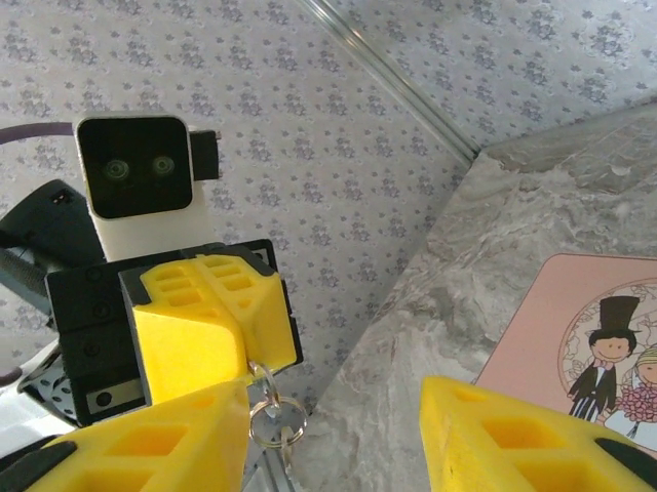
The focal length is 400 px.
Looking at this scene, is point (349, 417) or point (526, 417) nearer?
point (526, 417)

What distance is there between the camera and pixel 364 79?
827 millimetres

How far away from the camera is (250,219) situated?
0.765 meters

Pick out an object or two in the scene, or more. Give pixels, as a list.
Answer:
- split ring (277,420)
- key (260,375)

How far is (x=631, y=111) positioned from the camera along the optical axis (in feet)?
1.834

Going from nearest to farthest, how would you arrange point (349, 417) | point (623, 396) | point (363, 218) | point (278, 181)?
point (623, 396), point (349, 417), point (278, 181), point (363, 218)

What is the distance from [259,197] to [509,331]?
1.729 ft

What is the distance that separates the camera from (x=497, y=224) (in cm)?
63.8

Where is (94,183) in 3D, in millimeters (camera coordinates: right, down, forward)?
(-96, -26, 162)

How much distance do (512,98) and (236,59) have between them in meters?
0.507

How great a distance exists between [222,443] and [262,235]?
711 mm

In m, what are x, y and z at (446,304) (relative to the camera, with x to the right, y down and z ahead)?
(0.179, 0.090, 0.619)

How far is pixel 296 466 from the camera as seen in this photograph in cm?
67.2

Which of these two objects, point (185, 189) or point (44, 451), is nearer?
point (44, 451)

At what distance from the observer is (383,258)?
2.815 ft

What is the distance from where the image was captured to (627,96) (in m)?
0.566

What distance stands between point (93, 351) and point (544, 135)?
73.9cm

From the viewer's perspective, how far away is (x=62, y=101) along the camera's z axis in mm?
661
